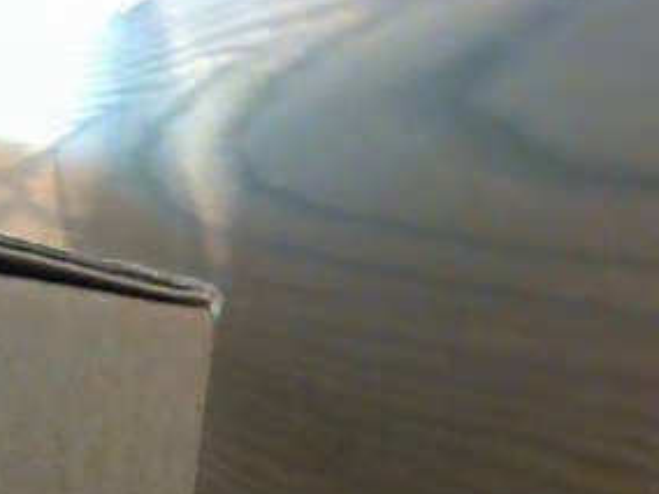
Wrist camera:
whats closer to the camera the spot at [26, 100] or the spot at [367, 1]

spot at [367, 1]

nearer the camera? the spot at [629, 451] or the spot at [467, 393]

spot at [629, 451]

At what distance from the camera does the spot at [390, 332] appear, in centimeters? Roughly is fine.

21

